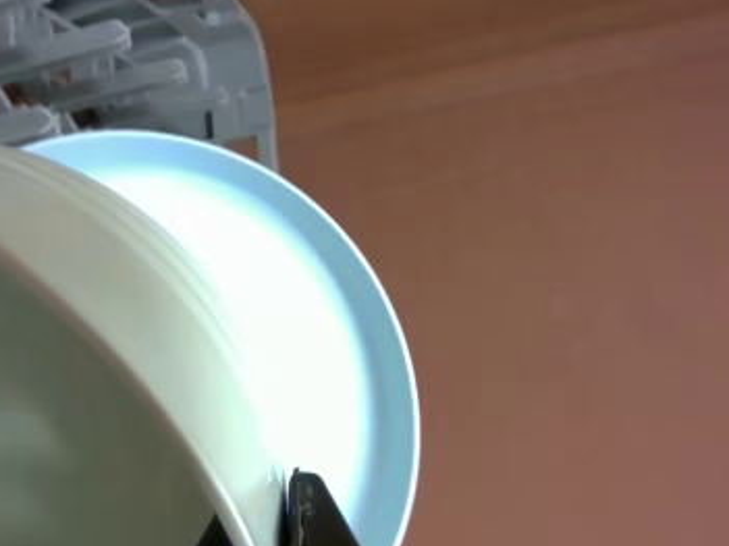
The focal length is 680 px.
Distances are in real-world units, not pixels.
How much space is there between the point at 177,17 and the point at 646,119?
0.346m

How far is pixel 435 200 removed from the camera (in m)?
0.549

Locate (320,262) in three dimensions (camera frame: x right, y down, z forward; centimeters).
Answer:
(-1.5, -0.4, 22.4)

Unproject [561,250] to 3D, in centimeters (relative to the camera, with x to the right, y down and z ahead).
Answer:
(14.6, -1.8, 52.9)

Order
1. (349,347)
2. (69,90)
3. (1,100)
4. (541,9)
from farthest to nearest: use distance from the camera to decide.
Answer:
(541,9) → (69,90) → (1,100) → (349,347)

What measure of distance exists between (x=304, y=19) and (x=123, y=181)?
0.888ft

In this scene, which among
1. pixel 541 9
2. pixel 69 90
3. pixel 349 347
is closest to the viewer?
pixel 349 347

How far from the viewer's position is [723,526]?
49.9 cm

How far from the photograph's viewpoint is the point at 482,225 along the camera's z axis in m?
0.541

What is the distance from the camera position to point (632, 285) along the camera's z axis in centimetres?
51.9

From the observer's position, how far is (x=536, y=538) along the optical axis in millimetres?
518

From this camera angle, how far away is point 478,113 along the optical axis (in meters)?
0.544

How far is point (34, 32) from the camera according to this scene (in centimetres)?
28.7

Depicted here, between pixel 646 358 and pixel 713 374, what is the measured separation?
0.141 ft

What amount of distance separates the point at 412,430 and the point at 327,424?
29 mm

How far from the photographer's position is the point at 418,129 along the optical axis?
21.77 inches

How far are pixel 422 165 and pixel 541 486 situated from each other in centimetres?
26.0

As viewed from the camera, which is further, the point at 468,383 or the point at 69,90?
the point at 468,383

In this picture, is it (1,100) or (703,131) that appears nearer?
(1,100)

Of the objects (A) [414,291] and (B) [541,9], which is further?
(A) [414,291]

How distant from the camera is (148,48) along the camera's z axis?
394 mm

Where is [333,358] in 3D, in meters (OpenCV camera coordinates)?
(-0.011, 0.028, 0.228)

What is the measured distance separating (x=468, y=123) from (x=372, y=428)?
37.3 cm
